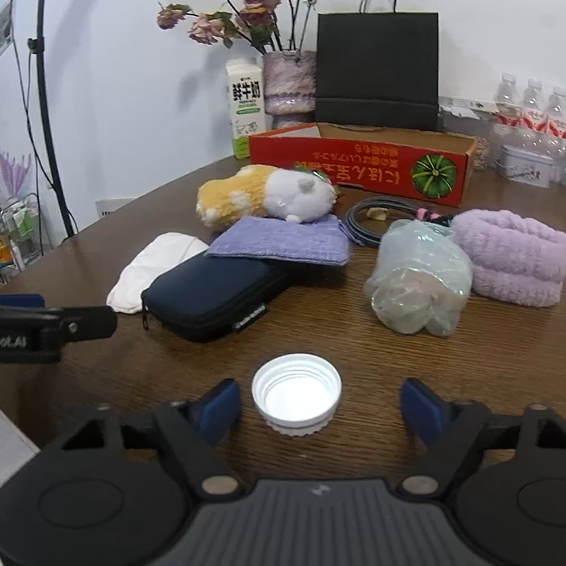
The distance between the lens and the red box @ (x=416, y=165) is 394 mm.
From the image, the width of the white plastic lid @ (x=296, y=390) is estimated at 40 mm.
